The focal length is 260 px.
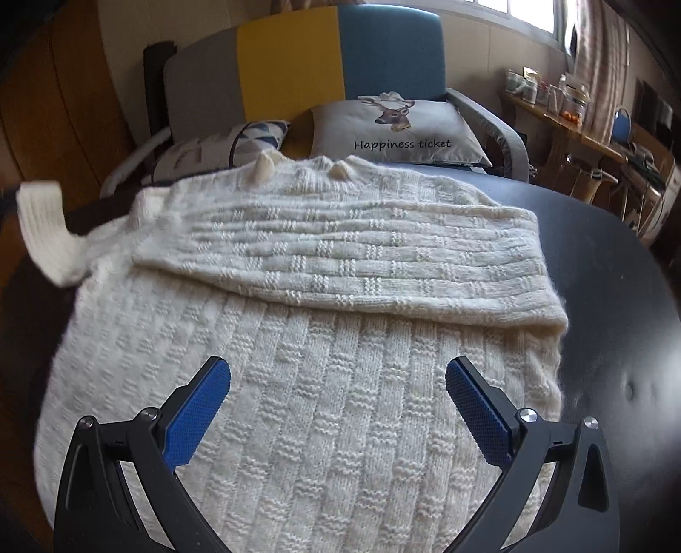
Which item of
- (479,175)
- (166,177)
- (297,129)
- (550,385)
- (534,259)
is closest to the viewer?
(550,385)

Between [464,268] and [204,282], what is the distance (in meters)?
0.206

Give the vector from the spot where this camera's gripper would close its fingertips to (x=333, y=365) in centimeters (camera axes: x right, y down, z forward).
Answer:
(-0.2, 1.2, 2.1)

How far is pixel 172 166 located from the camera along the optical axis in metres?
0.665

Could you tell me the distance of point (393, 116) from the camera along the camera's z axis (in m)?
0.635

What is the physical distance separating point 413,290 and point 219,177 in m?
0.282

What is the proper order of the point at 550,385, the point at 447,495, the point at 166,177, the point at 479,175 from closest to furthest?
the point at 447,495
the point at 550,385
the point at 479,175
the point at 166,177

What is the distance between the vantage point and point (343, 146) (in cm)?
65.1

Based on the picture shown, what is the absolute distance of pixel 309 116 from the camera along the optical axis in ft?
2.620

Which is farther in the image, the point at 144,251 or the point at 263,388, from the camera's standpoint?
the point at 144,251

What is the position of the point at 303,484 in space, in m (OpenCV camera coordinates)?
(-0.016, 0.103, 0.105)

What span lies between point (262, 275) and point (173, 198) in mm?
216

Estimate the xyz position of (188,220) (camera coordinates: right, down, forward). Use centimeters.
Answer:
(-15.5, -6.7, 24.0)

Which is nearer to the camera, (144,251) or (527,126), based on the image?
(144,251)

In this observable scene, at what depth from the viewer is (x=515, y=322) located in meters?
0.142

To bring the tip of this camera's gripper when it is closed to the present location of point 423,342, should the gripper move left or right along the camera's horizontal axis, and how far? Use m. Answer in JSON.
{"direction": "right", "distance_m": 0.053}

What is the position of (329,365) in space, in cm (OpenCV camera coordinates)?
(-0.4, 4.8, 15.0)

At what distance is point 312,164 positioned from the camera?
30.2cm

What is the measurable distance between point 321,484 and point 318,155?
0.727m

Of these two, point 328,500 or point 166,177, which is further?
point 166,177

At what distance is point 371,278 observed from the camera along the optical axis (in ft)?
0.588

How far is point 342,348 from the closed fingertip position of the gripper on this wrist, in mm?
28

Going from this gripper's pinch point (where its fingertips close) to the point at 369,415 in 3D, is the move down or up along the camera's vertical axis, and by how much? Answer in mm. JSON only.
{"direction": "down", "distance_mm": 35}

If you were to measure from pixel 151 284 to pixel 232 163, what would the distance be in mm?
581

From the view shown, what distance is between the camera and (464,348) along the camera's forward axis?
14.7 cm

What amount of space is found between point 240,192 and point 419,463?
0.996 ft

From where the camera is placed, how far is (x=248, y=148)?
0.654m
